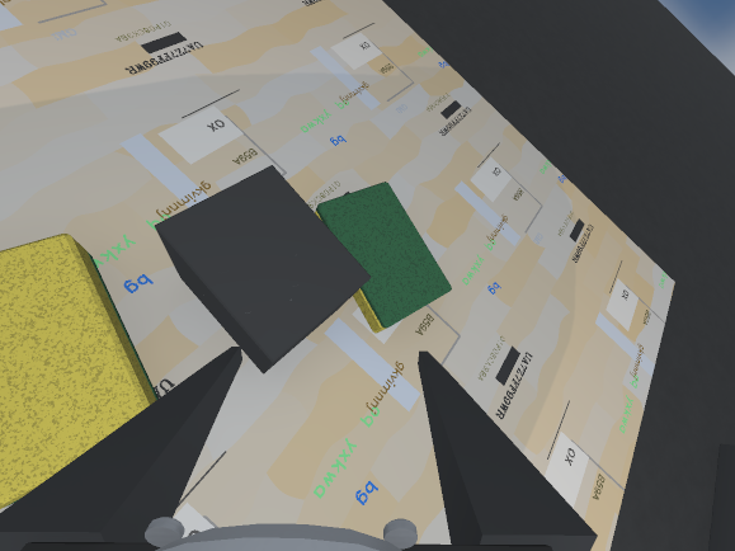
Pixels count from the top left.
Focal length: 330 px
the box at 262,264 further than 30 cm from cam Answer: no
Which one is deeper in the image, the sponge at 385,254 or point 664,241? Answer: point 664,241
What's the distance between the sponge at 385,254 and the box at 262,264, in cm? Number only. Answer: 9.8
What's the distance from my viewpoint to point 598,269, in cm? Number only. Answer: 33.3
I need to know: is point 411,64 nearer the camera than point 519,78 is? Answer: yes
